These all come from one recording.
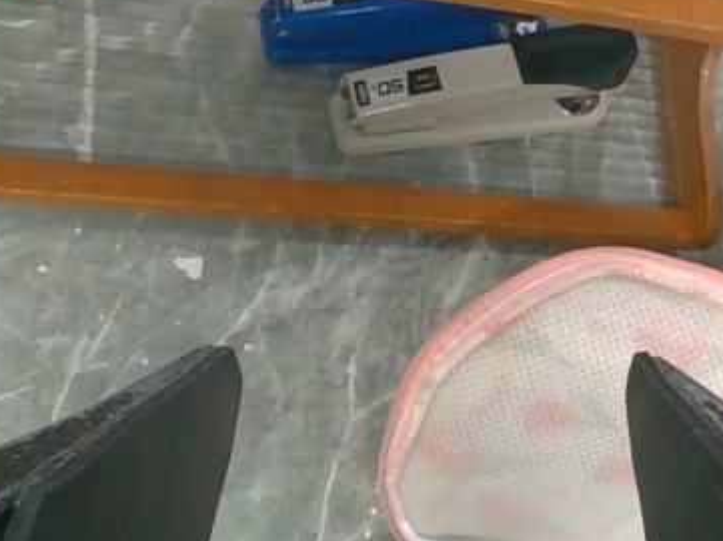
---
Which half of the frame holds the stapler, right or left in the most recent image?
right

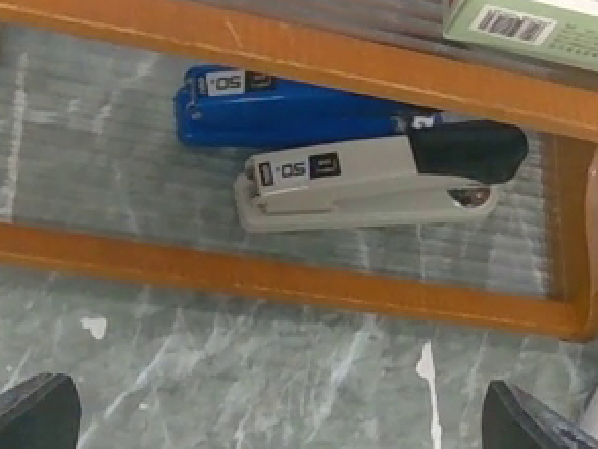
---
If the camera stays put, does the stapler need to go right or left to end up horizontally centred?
left

